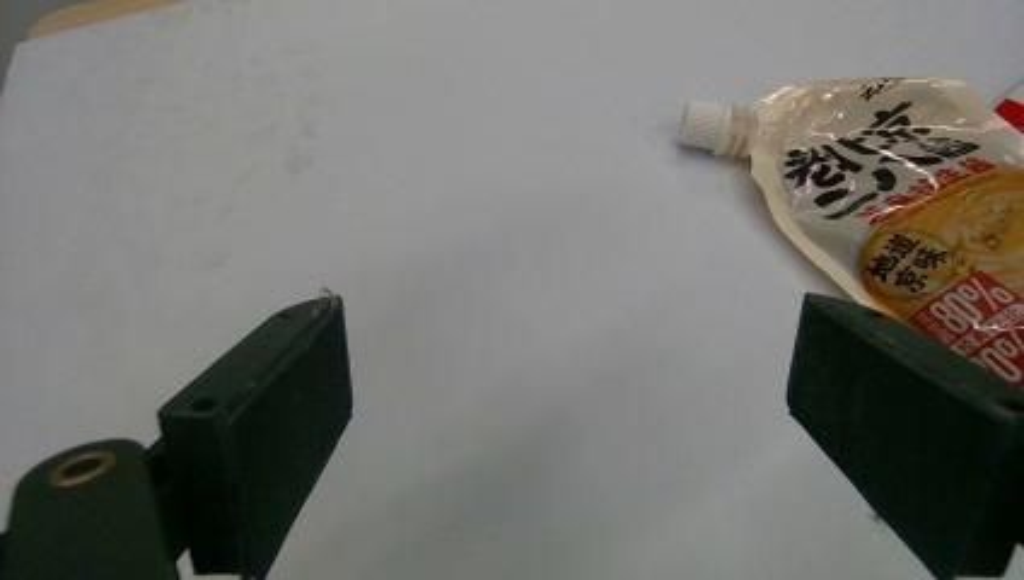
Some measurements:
Report the depth value at the packet at column 887, row 155. (in meters) Answer: 0.190
Depth of the smooth white plastic cap at column 706, row 129 from the viewer in meters? Answer: 0.204
Tell me the width of the smooth white plastic cap at column 706, row 129 in the real world. (in meters) Answer: 0.019
